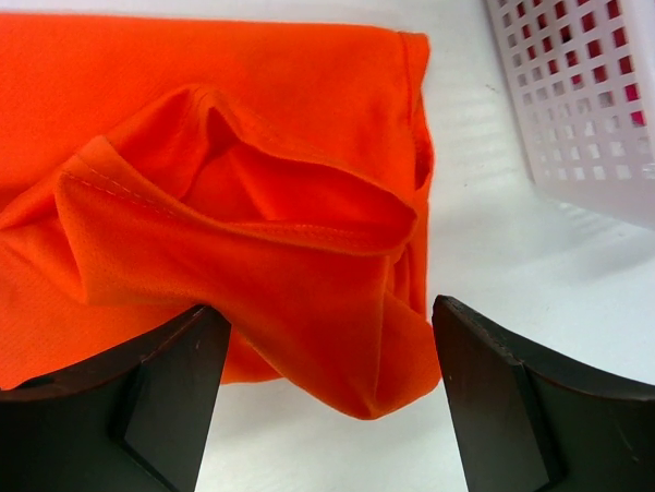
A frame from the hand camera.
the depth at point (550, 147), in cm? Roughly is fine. Maybe 22 cm.
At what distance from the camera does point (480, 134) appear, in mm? It's about 243 mm away.
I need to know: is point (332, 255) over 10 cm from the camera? yes
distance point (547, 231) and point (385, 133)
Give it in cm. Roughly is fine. Around 13 cm, point to point.
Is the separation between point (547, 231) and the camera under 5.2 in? no
